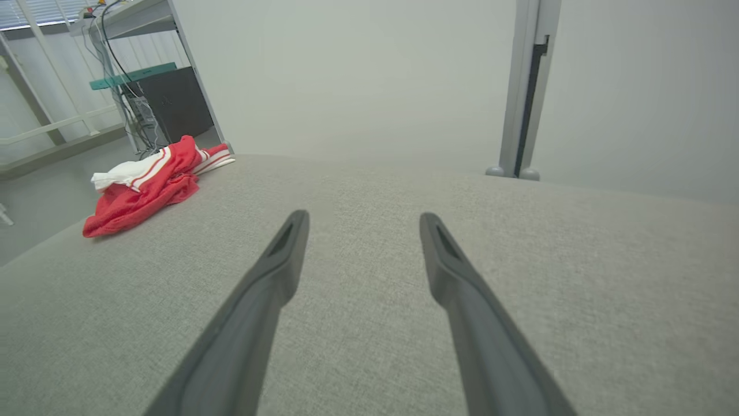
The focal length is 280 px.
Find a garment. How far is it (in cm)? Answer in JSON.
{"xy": [144, 184], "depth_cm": 38.2}
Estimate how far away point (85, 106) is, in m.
2.229
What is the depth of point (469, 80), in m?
0.560
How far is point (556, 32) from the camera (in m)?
0.462
